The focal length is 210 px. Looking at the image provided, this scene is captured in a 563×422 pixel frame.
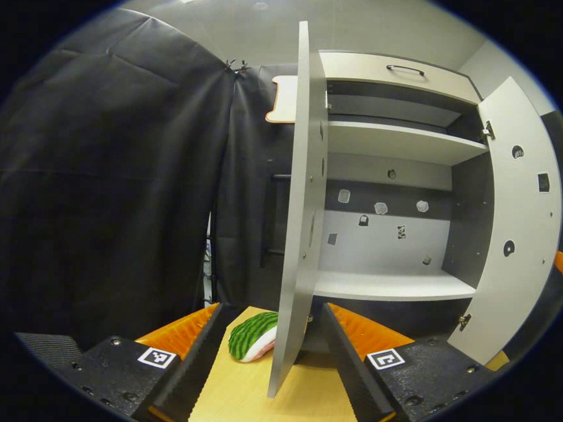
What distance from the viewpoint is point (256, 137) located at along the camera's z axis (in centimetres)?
81.9

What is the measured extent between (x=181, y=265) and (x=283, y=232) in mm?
405

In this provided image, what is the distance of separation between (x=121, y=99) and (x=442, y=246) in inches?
44.04

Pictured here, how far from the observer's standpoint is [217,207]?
0.784m

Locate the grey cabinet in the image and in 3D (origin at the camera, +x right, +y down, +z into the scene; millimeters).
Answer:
(399,285), at (308, 217, 443)

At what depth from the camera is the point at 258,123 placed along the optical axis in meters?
0.815

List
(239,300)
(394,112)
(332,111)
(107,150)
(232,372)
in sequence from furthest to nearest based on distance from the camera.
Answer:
(239,300) → (332,111) → (394,112) → (232,372) → (107,150)

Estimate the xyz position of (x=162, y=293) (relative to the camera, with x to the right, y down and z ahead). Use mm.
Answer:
(-378, 297, 531)

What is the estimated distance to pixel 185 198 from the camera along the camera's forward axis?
62.0cm

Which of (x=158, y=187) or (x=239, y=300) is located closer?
(x=158, y=187)

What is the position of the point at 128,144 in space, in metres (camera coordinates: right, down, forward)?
(-0.389, -0.199, 0.397)

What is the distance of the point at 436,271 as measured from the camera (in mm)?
540

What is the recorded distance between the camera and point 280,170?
794mm

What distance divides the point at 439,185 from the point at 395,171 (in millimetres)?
184

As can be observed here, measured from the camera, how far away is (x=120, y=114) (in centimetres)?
34.8

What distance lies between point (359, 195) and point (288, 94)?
56.5 cm

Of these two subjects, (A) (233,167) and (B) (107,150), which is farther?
(A) (233,167)

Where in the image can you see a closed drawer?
(399, 72)

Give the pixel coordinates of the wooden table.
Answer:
(250, 401)

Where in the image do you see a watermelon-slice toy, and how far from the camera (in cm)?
[253, 335], 49.1 cm

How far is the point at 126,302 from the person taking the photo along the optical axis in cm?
39.5
